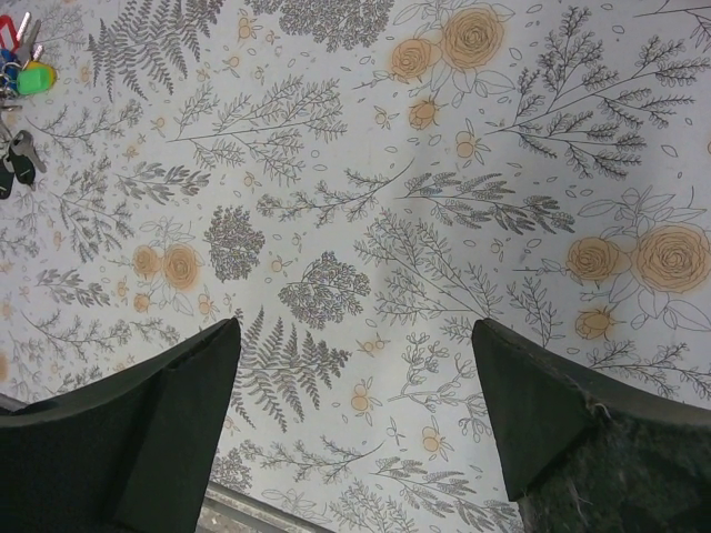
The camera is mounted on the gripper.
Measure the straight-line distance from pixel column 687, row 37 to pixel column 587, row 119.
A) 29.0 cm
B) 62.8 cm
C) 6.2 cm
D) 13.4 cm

C) 6.2 cm

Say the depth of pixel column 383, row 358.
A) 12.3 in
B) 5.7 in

A) 12.3 in

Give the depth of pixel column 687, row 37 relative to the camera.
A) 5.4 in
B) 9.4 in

B) 9.4 in

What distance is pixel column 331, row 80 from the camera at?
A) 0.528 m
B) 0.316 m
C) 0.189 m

B) 0.316 m

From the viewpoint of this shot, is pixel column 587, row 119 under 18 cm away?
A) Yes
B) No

B) No

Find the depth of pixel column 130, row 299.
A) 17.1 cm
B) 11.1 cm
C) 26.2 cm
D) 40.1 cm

D) 40.1 cm

